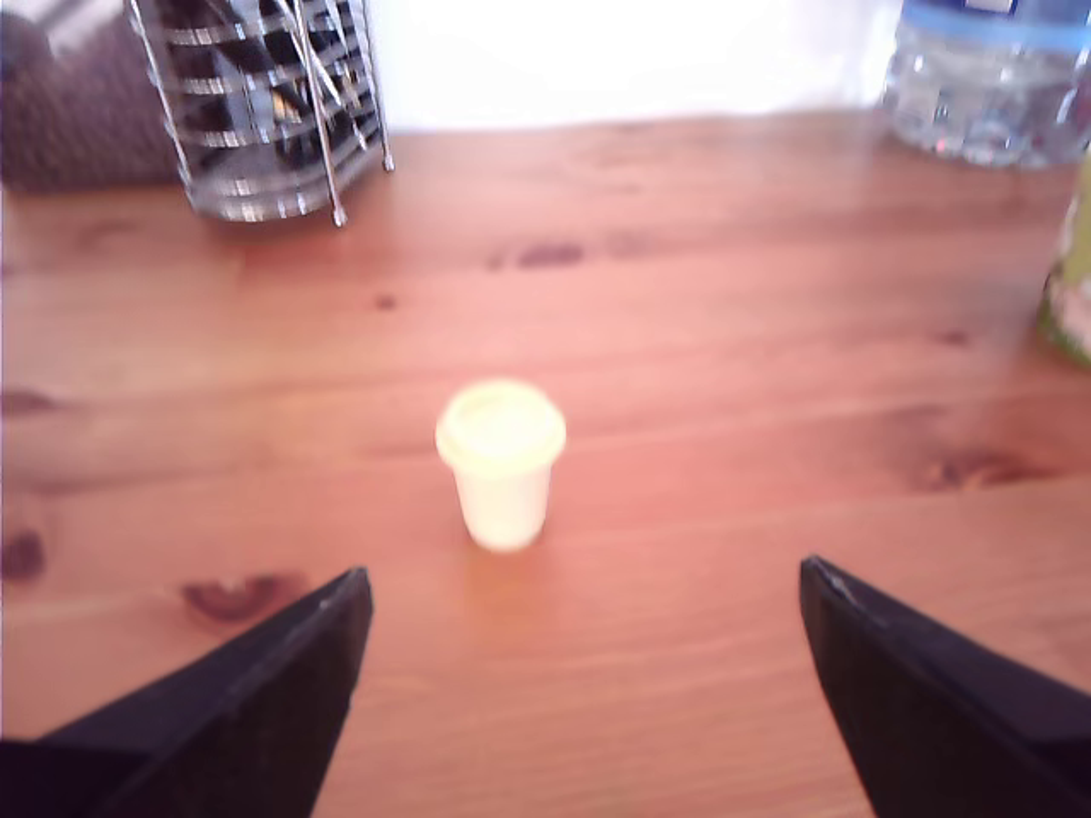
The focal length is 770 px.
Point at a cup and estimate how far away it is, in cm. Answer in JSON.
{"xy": [498, 430], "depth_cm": 21.7}
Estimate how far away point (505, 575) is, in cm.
23.2
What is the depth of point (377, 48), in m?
0.53
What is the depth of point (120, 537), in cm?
24.6
